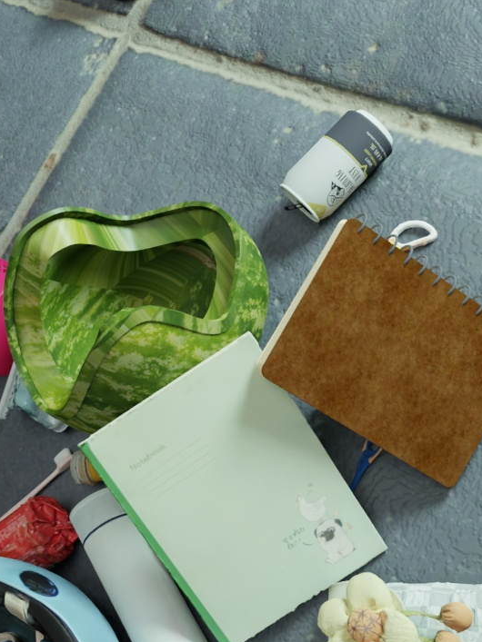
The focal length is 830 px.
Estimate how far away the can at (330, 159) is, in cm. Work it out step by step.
Endpoints: (378, 120), (289, 209)
Real size ≈ 13.5 cm
Size in the image = √((378 - 289)² + (209 - 120)²) = 126 px
Distance = focal length × real size / size in the image = 830 × 13.5 / 126 = 88.9 cm
